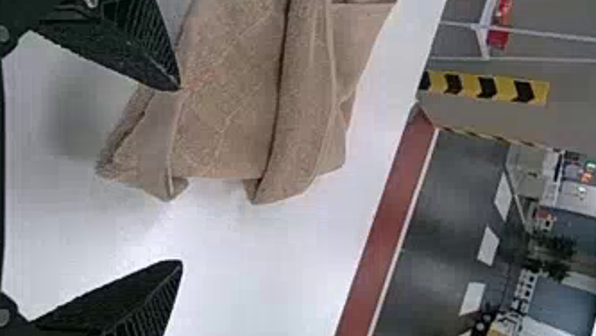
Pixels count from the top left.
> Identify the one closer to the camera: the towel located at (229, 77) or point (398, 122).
towel located at (229, 77)
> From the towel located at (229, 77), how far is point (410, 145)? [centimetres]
254.5
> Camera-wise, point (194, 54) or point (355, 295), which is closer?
point (194, 54)
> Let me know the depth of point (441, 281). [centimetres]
439.6
